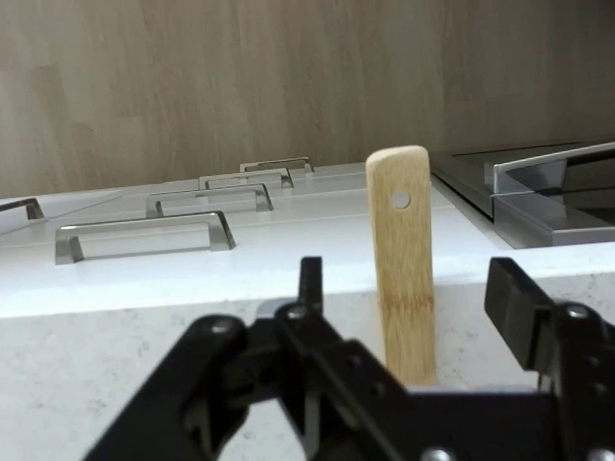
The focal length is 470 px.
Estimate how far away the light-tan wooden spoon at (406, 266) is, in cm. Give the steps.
Actual size ≈ 2.4 cm
Endpoints: (375, 269), (432, 264)
Apparent size = √((432 − 375)² + (269 − 264)²) = 57 px
Depth = focal length × actual size / apparent size = 470 × 2.4 / 57 = 19.8 cm
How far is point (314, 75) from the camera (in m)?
1.118
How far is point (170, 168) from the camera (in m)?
1.199
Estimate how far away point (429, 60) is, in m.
1.084
